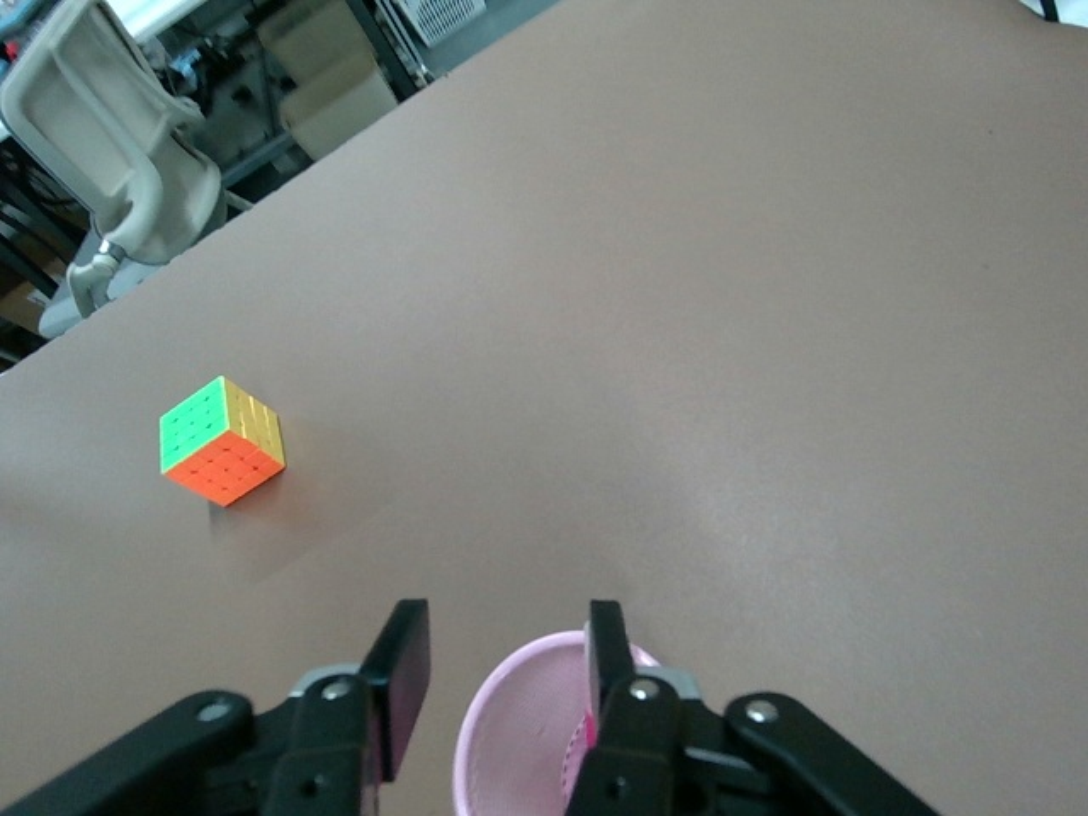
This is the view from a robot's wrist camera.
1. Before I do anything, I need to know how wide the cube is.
9.0cm.
